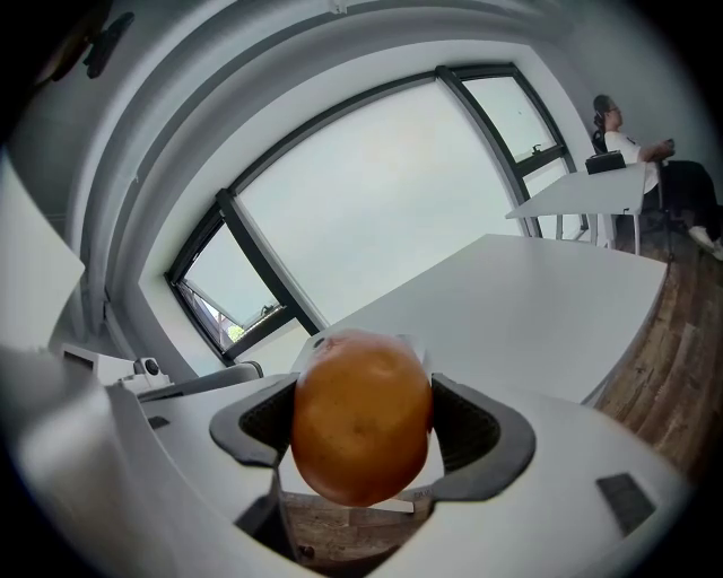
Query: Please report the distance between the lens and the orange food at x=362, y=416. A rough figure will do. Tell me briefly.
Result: It's about 65mm away.
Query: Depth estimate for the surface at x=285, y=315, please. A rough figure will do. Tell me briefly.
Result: Somewhere near 1034mm.
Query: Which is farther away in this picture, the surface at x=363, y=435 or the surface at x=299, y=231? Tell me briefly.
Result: It's the surface at x=299, y=231.
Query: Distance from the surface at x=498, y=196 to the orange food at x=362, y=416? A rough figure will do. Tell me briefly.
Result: approx 1372mm
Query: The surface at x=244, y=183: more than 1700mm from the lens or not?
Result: no
